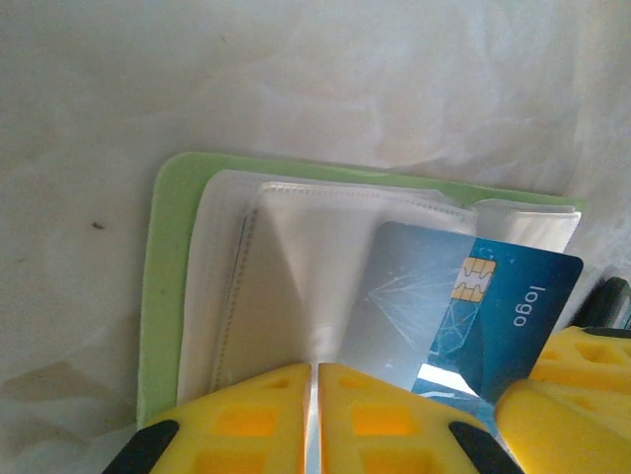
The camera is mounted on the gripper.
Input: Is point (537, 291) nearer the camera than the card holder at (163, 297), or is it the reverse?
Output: The card holder at (163, 297) is nearer the lens.
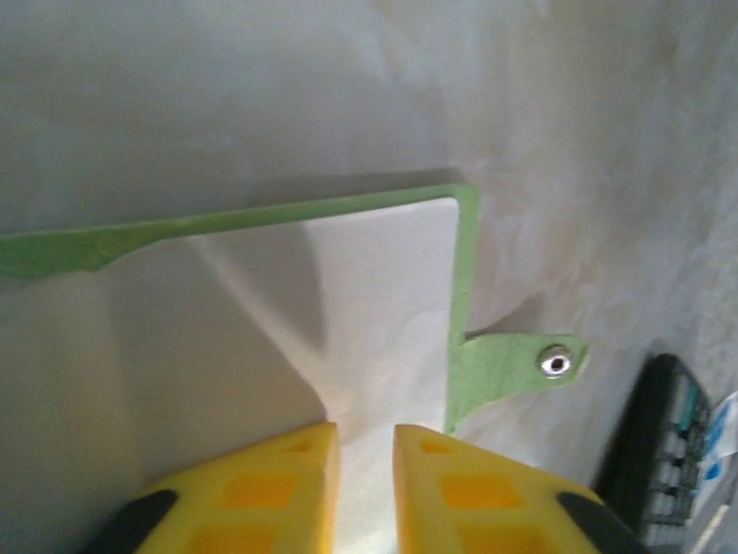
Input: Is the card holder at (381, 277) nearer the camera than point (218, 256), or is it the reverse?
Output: Point (218, 256) is nearer the lens.
